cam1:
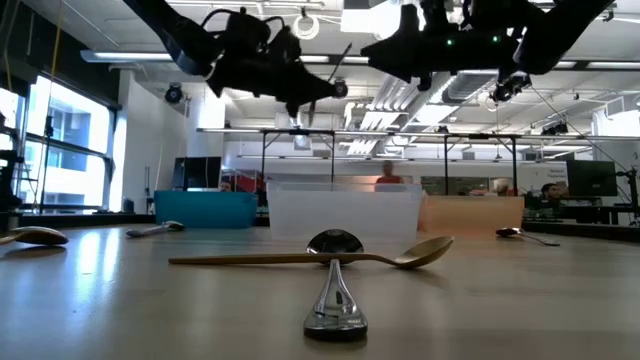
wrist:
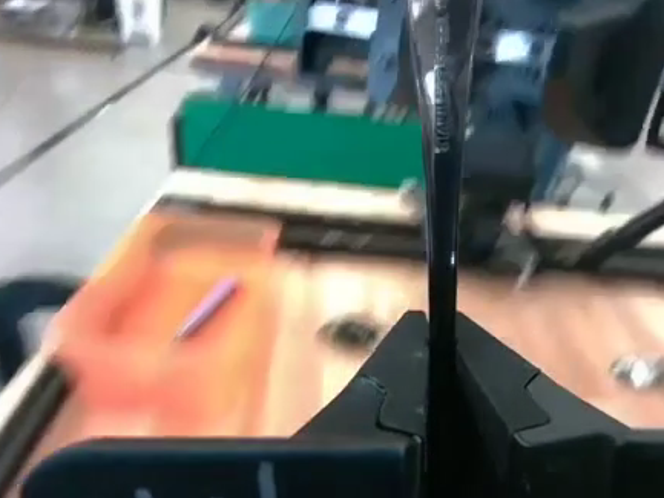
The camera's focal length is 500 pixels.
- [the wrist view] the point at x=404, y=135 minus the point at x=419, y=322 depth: 1340 millimeters
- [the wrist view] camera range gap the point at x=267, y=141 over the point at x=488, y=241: 950 millimeters
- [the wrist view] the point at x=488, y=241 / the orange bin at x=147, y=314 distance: 371 millimeters
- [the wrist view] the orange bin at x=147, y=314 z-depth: 465 millimeters
